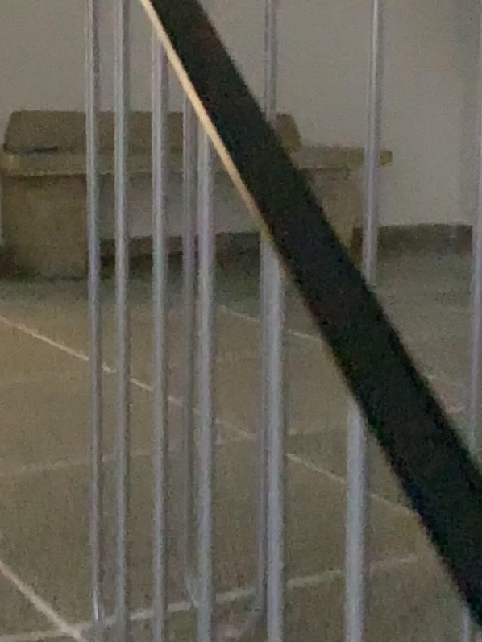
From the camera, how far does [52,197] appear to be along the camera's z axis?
4794 mm

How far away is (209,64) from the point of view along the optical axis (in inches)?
40.1

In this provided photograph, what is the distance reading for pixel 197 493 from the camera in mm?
1159

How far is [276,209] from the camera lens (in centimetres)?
90

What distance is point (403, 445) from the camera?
0.72 metres

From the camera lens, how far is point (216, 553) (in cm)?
179

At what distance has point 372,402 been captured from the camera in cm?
74

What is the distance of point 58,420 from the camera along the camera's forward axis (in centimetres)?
268
